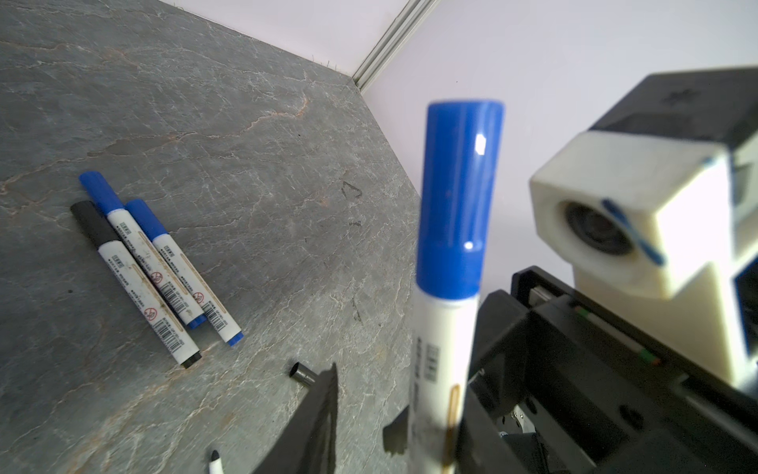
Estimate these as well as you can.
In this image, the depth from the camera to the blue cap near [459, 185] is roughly 5 cm.
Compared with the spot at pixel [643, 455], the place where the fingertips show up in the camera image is higher.
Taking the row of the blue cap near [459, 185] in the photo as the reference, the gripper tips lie below it.
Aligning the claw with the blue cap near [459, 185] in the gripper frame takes 1 cm to the right and 7 cm up.
